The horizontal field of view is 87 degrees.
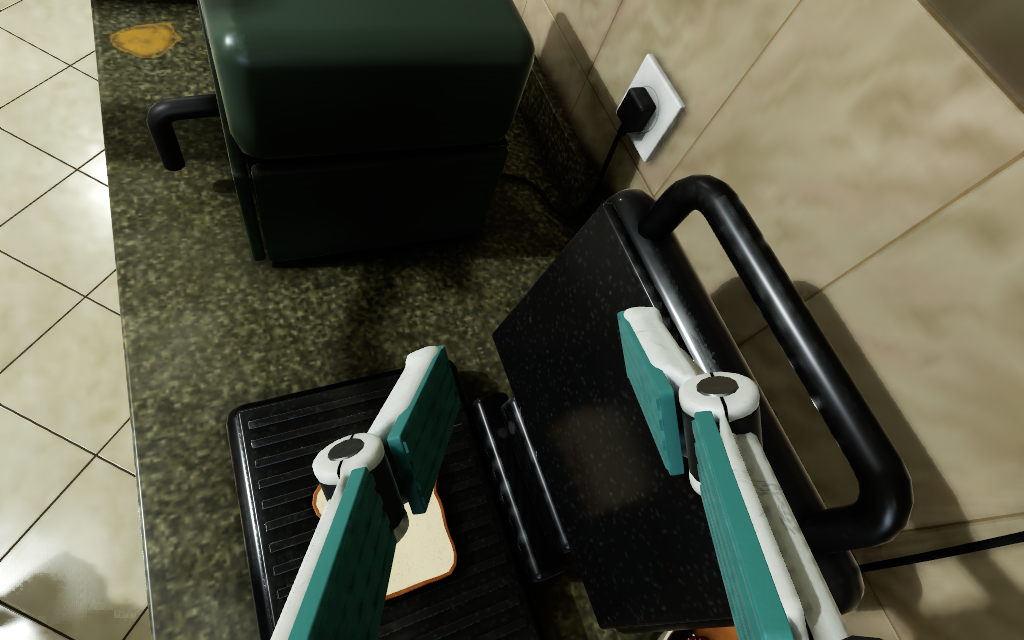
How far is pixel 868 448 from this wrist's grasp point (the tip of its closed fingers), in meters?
0.191

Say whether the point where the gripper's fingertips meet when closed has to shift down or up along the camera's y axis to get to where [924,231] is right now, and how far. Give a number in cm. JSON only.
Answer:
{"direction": "up", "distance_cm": 8.4}

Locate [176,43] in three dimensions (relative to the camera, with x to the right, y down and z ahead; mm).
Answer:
(-457, -377, 740)

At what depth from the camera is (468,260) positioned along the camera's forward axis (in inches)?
27.70

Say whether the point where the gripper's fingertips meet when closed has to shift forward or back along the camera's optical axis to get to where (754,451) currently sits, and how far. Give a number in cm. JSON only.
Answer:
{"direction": "back", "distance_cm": 6.2}

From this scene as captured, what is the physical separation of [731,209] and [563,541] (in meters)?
0.318

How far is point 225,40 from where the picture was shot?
39.1 cm

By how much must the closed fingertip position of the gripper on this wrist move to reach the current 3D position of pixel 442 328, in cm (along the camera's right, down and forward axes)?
(-9.1, -1.0, 47.7)

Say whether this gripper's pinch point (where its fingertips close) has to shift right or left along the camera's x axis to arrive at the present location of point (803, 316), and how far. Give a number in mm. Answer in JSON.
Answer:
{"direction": "right", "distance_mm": 146}

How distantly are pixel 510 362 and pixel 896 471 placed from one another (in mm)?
319

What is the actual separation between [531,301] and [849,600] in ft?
0.974

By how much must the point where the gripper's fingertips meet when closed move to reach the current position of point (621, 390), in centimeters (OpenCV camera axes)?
(7.1, 3.0, 21.8)

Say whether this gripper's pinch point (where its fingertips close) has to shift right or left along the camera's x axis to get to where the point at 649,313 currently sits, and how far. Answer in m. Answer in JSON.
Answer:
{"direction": "right", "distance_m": 0.036}

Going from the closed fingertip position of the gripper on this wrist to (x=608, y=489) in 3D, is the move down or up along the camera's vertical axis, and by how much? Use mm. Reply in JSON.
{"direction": "down", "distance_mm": 109}

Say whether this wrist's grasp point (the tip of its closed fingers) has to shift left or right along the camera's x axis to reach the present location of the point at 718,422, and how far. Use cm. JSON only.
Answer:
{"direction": "right", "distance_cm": 3.6}

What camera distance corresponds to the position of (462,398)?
566mm

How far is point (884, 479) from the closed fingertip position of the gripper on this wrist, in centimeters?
19.6

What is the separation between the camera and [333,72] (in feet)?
1.402

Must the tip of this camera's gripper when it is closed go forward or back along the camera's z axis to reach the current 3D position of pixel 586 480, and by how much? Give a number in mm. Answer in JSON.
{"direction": "forward", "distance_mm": 264}

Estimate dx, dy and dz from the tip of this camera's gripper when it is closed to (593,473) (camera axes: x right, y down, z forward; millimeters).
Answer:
(56, 101, 256)
